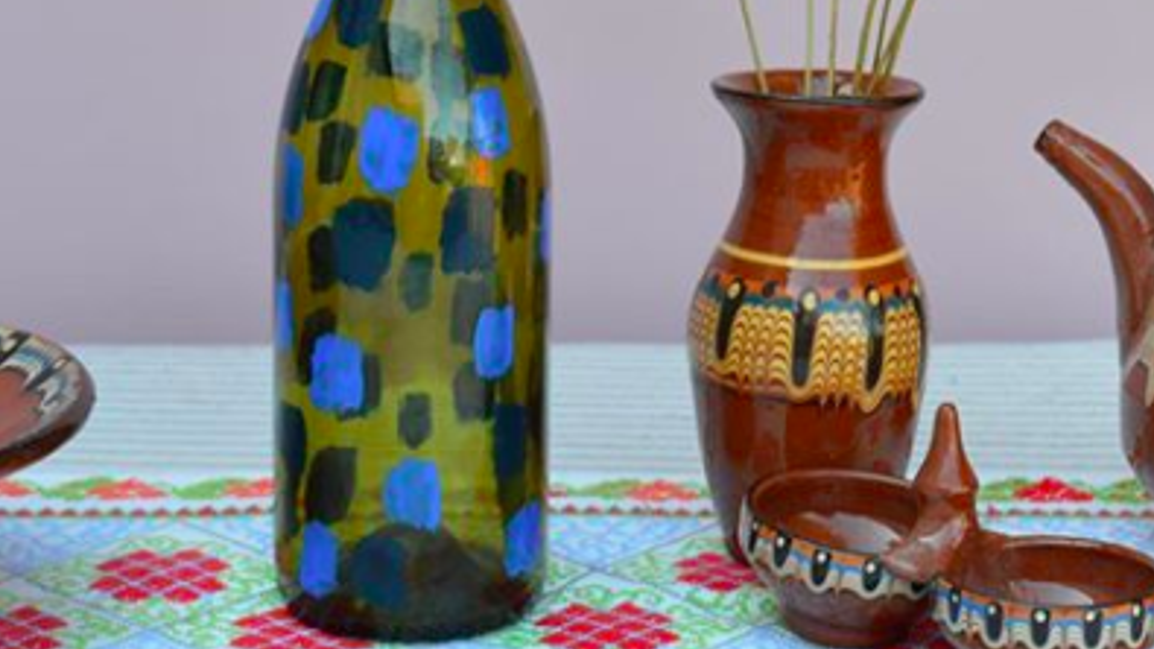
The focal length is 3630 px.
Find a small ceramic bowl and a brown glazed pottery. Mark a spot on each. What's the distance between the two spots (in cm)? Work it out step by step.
Small ceramic bowl: at (860, 542), depth ≈ 105.9 cm
Brown glazed pottery: at (810, 293), depth ≈ 108.4 cm
Difference in the image plane ≈ 7.2 cm
Depth difference = 108.4 − 105.9 = 2.5 cm
Distance = √(difference in the image plane² + depth difference²) = √(7.2² + 2.5²) = 7.6 cm
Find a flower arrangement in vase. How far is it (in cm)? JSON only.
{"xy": [413, 71], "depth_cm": 102.9}
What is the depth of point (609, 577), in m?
1.100
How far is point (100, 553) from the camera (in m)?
1.116
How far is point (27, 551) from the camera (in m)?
1.117
